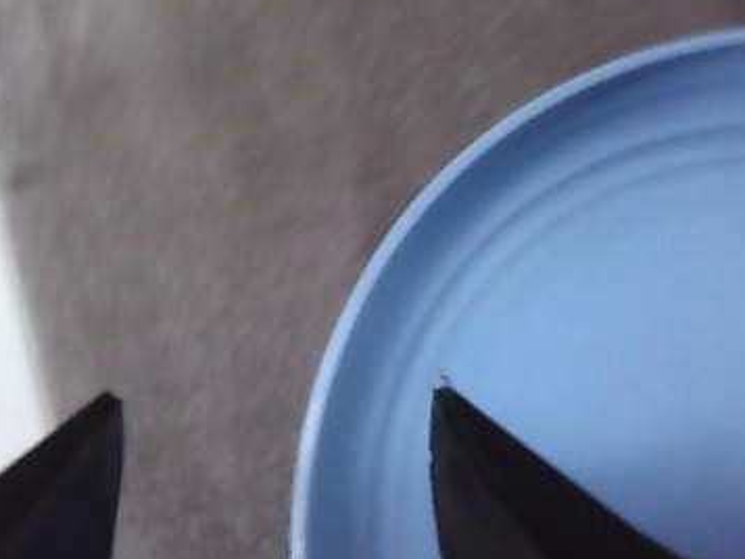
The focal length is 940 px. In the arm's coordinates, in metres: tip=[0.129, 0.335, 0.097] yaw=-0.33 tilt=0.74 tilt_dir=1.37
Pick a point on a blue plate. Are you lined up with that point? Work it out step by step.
Blue plate: at (666, 272)
Going straight down, the gripper lands at: (310, 462)
Gap right in the image ≈ 0.072 m
Gap up in the image ≈ 0.039 m
Image right, in the arm's axes = (cos(yaw), sin(yaw)) = (cos(-0.33), sin(-0.33)) = (0.946, -0.324)
Image up, in the arm's axes = (-sin(yaw), cos(yaw)) = (0.324, 0.946)
Move = gap right × image right + gap up × image up = 0.072 × (0.946, -0.324) + 0.039 × (0.324, 0.946) = (0.081, 0.014) m
Goal = tip + move = (0.129, 0.335) + (0.081, 0.014) = (0.210, 0.349) m
Distance to move = √(0.081² + 0.014²) = 0.082 m
Lined up (within 0.02 m)? 0.082 ≥ 0.02, so no
